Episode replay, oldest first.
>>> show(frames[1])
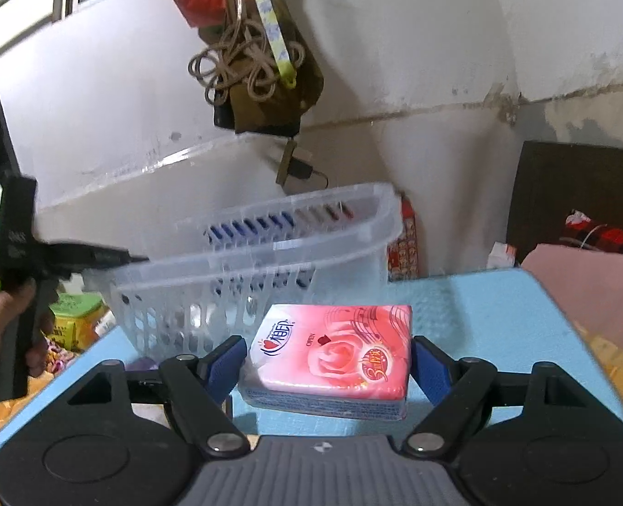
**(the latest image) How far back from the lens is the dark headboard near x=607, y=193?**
about 63.4 cm

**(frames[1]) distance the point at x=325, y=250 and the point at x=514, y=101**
about 120.2 cm

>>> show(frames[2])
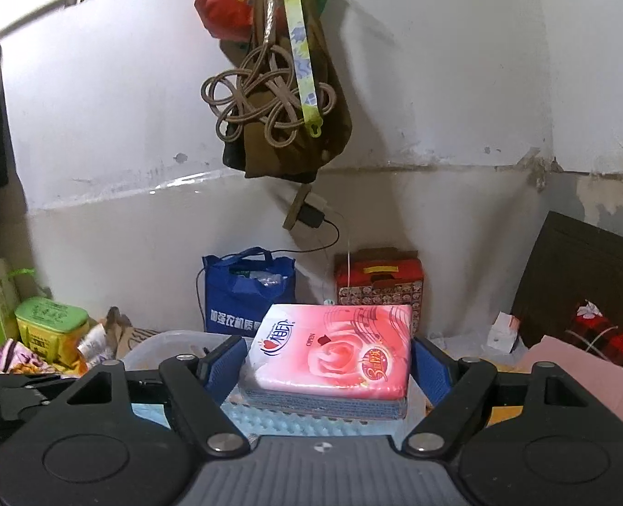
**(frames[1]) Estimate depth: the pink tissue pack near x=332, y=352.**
about 11.9 cm

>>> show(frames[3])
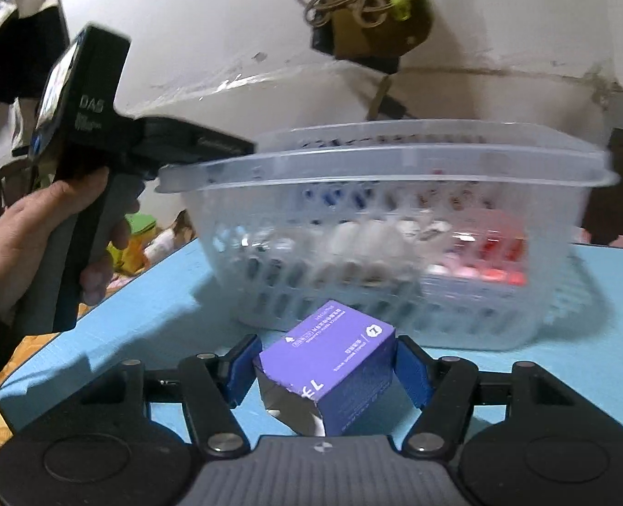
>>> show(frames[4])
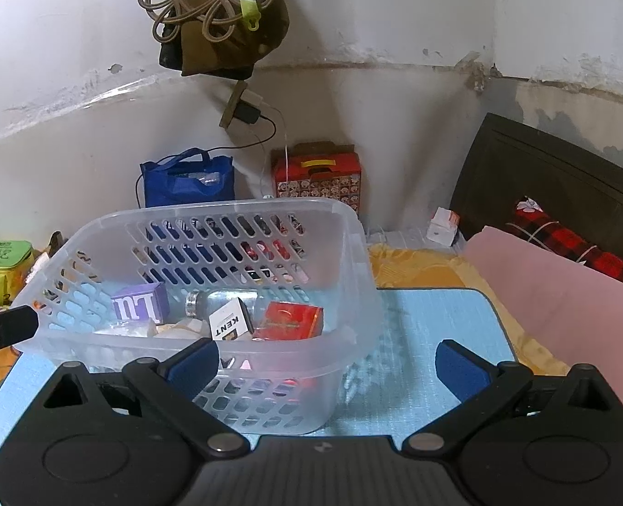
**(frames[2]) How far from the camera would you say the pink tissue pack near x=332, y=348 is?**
about 12.0 cm

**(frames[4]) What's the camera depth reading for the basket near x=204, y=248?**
about 33.4 cm

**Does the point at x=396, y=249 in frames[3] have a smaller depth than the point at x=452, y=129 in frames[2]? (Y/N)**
Y

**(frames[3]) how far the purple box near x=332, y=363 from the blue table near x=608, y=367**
about 18.8 cm

